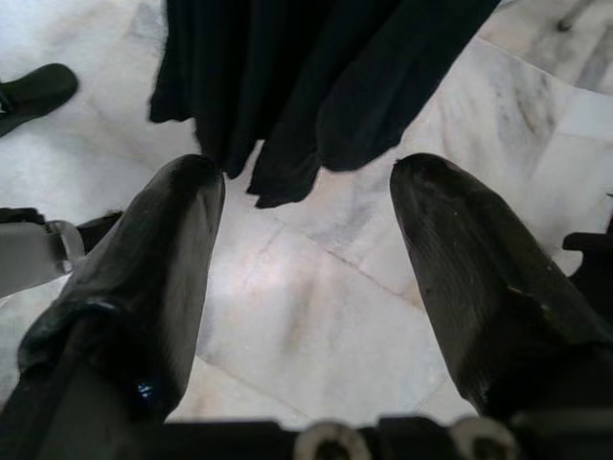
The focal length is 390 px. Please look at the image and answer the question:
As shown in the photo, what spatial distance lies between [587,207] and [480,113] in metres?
0.349

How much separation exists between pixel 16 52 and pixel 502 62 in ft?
3.222

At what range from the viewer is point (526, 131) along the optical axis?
2.920ft

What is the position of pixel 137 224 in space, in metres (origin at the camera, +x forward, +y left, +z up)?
(0.065, 0.028, 0.000)

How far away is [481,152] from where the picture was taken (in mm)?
869

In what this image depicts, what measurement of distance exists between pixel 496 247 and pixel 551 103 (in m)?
1.039

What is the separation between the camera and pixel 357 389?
0.801 metres

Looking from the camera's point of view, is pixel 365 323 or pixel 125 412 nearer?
pixel 125 412

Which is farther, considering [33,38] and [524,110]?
[524,110]

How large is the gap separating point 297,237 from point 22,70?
0.576 m

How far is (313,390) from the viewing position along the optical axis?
78.4 cm

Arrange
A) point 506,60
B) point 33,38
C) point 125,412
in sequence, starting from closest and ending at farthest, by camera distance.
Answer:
1. point 125,412
2. point 33,38
3. point 506,60

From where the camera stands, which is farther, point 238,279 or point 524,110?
point 524,110

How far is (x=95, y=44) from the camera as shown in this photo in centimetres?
70.9

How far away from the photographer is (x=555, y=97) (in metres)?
0.903

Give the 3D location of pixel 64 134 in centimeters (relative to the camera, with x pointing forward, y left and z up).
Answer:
(69.7, 43.8, 16.3)

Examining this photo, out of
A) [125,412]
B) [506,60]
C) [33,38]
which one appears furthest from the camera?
[506,60]

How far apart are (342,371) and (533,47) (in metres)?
0.851

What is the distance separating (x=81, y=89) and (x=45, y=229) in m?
0.404

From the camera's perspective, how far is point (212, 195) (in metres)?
0.086

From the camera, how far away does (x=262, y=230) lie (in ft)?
2.514

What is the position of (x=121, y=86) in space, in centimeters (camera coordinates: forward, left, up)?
(71.5, 34.4, 25.6)

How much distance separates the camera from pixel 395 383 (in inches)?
32.14
